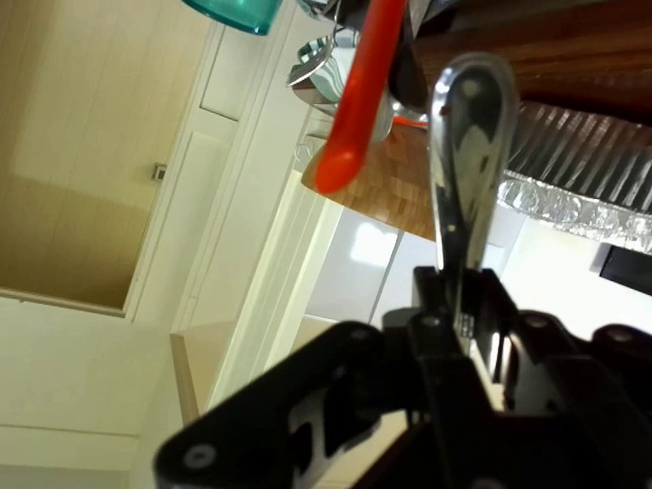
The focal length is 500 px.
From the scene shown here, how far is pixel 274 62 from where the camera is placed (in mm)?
2028

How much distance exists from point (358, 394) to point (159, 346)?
7.293 feet

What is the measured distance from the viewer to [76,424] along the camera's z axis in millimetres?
2159

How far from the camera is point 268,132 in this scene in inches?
82.39

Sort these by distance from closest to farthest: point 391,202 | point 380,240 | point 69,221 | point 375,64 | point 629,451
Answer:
point 629,451, point 375,64, point 391,202, point 380,240, point 69,221

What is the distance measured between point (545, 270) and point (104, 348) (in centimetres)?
241.3

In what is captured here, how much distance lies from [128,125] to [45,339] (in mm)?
1380

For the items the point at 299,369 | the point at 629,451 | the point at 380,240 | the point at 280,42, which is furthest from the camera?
the point at 380,240

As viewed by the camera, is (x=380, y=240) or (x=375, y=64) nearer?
(x=375, y=64)

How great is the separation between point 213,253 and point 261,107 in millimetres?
642

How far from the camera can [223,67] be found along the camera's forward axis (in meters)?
2.054

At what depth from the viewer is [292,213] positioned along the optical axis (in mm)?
1194

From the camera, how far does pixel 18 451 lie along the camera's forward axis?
2120 millimetres

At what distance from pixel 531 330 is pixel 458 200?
5.1 centimetres

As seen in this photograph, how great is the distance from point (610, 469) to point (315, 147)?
1108mm

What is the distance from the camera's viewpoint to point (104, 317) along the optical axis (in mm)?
2092

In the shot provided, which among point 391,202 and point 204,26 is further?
point 204,26

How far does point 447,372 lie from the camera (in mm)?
97

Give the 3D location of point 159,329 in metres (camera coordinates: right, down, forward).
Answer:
(-0.704, 0.363, 2.175)

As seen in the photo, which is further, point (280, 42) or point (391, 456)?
point (280, 42)

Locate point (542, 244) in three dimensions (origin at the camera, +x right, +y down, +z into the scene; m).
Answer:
(1.308, -0.002, 2.927)

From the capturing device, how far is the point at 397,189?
1.988 ft

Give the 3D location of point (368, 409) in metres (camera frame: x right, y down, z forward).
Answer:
(0.011, 0.040, 0.121)
